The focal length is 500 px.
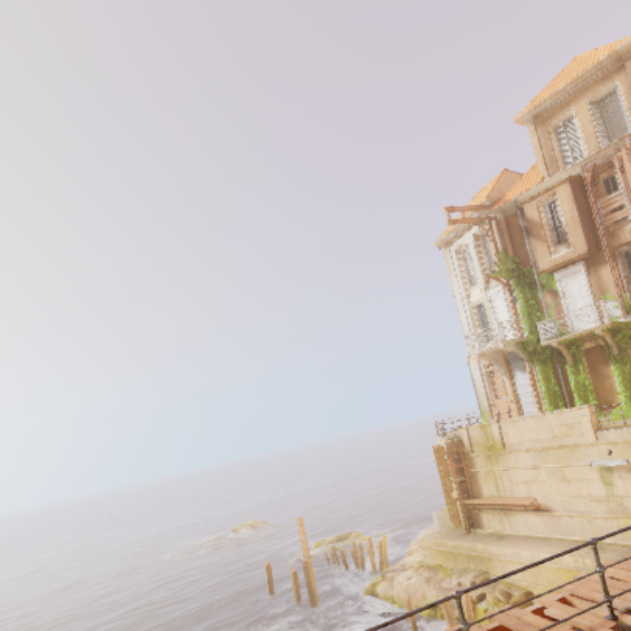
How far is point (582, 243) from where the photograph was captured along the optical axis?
2468cm

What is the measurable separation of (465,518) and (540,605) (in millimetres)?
20985

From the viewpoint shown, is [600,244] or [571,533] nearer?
[571,533]

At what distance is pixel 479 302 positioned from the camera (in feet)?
104

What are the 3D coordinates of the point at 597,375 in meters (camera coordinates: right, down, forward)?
(14.73, 3.13, 24.32)

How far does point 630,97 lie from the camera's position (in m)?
23.5

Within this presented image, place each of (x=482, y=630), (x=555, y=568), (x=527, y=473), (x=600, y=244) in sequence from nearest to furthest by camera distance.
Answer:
1. (x=482, y=630)
2. (x=555, y=568)
3. (x=527, y=473)
4. (x=600, y=244)

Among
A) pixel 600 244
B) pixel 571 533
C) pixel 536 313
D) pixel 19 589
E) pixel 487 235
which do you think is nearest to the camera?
pixel 571 533

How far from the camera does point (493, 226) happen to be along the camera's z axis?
29.2 metres

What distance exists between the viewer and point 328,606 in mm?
29896

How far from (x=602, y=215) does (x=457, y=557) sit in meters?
18.9

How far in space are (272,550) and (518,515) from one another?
35.6 meters

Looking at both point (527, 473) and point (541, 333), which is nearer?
point (527, 473)

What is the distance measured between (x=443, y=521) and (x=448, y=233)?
19220 mm

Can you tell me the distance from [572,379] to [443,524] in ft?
42.0

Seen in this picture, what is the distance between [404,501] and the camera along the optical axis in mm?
62090

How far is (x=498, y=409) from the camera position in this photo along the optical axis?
1194 inches

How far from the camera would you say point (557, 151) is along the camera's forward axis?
2643 cm

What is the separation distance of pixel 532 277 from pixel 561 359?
492 centimetres

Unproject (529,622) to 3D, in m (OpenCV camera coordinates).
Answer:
(2.75, 3.94, 5.70)

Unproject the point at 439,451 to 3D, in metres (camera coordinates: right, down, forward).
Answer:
(7.38, 8.09, 28.01)

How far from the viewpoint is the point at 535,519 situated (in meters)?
21.6

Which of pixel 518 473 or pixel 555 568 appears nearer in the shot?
pixel 555 568
